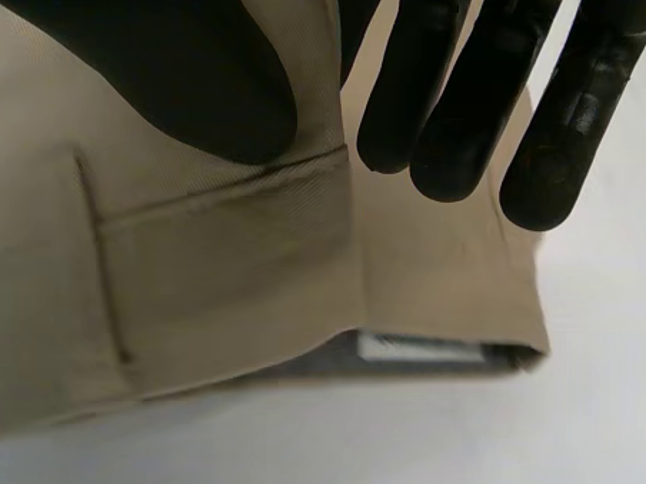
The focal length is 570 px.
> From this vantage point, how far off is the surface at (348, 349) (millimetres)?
That's 248 millimetres.
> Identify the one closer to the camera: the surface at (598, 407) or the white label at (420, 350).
The white label at (420, 350) is closer to the camera.
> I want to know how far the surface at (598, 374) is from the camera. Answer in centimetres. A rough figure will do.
Around 31 centimetres.
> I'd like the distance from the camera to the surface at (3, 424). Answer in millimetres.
Its depth is about 190 millimetres.
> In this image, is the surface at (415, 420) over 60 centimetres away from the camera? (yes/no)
no
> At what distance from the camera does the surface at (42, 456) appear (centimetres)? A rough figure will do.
19 centimetres from the camera.
